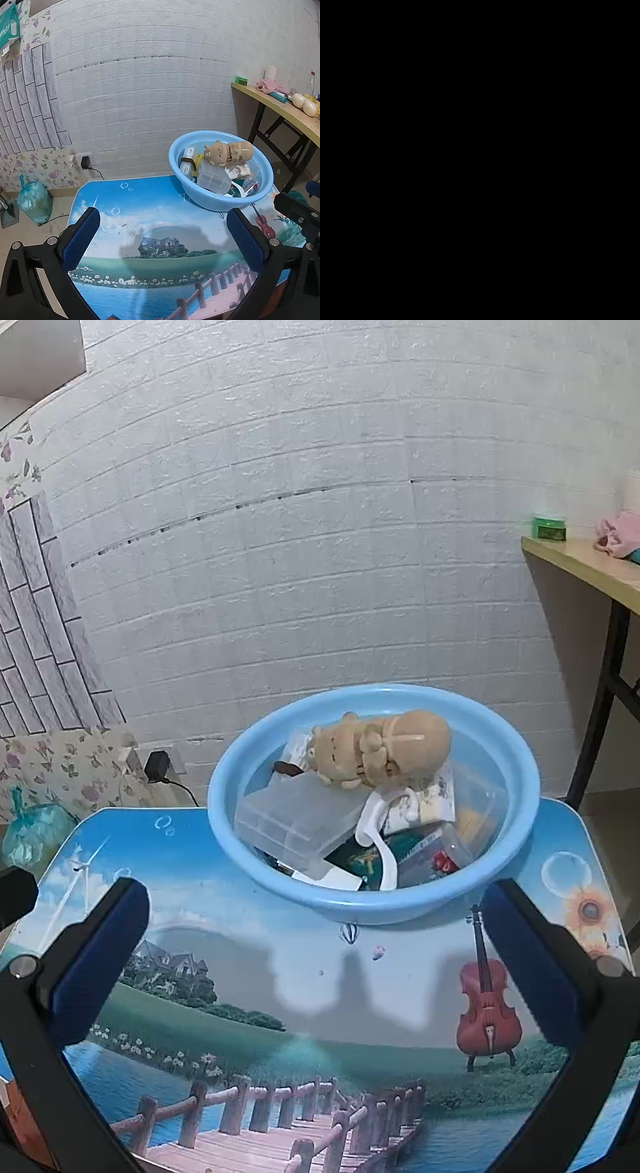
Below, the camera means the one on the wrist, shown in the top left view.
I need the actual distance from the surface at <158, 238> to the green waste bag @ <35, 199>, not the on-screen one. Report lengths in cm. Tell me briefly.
Just about 95.9cm.

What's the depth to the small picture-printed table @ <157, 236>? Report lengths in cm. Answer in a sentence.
It's about 27.8cm away.

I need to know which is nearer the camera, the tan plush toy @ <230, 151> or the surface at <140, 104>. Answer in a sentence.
It looks like the tan plush toy @ <230, 151> is nearer.

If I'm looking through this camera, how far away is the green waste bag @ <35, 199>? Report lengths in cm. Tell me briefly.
Looks like 73.2cm.

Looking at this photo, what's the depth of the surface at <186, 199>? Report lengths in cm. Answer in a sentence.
The depth is 35.1cm.

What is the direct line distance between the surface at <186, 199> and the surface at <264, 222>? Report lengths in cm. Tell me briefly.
21.2cm

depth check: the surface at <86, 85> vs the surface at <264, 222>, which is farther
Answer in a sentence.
The surface at <86, 85> is the farther one.

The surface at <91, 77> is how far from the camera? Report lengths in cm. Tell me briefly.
Roughly 56.2cm from the viewpoint.

